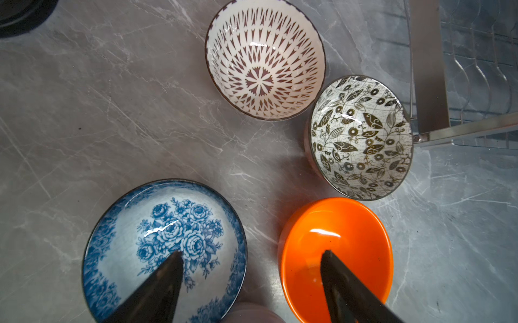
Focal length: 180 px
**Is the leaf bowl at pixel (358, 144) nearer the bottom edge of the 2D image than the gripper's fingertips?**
no

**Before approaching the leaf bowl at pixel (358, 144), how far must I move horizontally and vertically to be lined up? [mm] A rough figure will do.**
right: 131 mm; up: 2 mm

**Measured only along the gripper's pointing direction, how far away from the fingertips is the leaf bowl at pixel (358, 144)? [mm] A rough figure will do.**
145 mm

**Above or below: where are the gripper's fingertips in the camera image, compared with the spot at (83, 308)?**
above

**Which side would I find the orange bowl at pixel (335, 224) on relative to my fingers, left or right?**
right

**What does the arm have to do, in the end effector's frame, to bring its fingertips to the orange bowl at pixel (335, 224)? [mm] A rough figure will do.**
right: 86 mm; down: 56 mm; forward: 78 mm

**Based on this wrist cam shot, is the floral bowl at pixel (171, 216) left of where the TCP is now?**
yes

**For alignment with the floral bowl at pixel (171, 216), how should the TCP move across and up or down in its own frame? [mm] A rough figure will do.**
left: 81 mm; down: 42 mm

